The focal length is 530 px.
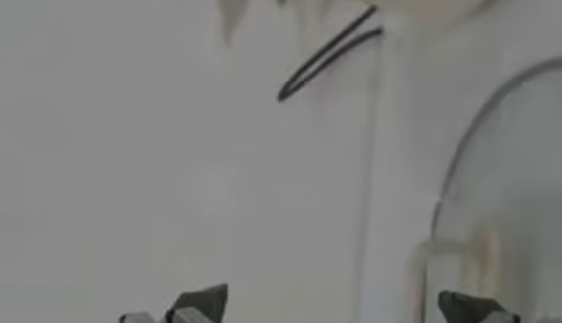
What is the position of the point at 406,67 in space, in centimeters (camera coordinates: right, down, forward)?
(13.1, -9.7, 54.1)

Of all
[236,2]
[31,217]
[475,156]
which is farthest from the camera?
[31,217]

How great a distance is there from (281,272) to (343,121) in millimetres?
202

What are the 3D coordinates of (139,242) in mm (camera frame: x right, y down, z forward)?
(-164, 94, 615)

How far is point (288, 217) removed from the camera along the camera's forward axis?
640 mm

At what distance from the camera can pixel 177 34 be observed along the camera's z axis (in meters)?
0.64

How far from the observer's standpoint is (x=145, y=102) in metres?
0.63

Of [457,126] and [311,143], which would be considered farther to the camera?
[311,143]

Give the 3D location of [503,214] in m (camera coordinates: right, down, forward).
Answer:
(0.144, 0.034, 0.329)

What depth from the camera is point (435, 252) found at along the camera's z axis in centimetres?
42.6

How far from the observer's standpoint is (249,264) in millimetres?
629

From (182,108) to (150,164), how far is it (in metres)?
0.08

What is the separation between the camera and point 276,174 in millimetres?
642

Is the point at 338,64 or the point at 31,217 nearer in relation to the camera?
the point at 31,217

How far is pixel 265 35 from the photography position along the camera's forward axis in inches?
25.78

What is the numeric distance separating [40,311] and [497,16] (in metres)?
0.55

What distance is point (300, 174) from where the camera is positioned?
0.65m

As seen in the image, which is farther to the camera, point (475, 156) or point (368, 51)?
point (368, 51)

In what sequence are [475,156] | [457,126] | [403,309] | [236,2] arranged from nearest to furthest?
[236,2] → [475,156] → [457,126] → [403,309]

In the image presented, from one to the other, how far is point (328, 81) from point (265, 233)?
20.4cm

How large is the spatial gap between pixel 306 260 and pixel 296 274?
0.82 inches

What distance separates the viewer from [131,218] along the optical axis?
0.62 meters

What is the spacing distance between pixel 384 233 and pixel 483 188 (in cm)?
20.7
